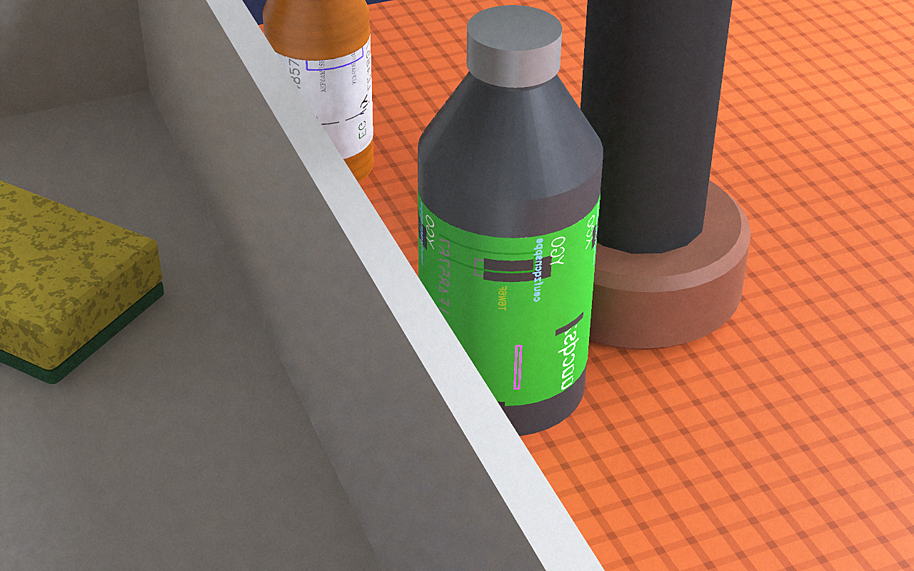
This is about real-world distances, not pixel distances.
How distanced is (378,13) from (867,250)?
0.295 meters

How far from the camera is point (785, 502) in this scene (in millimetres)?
528

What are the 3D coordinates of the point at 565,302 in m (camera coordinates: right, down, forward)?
(0.037, 0.006, 0.524)

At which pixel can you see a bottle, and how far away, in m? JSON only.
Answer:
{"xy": [513, 216], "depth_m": 0.494}

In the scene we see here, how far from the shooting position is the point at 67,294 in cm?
56.7

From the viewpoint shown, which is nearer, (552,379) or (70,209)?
(552,379)

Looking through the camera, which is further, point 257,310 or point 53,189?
point 53,189

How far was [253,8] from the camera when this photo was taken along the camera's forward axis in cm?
239.2

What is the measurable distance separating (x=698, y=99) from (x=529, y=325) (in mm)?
102

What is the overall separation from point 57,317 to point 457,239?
0.155 m

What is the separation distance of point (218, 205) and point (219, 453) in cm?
12.9

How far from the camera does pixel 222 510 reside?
519mm

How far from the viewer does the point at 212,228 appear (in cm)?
64.7

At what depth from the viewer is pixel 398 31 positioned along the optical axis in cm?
78.9

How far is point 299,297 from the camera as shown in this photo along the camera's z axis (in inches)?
20.61

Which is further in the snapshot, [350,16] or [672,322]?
[350,16]

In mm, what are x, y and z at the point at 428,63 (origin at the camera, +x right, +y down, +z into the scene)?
(-14, -109, 763)

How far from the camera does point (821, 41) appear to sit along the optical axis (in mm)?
784
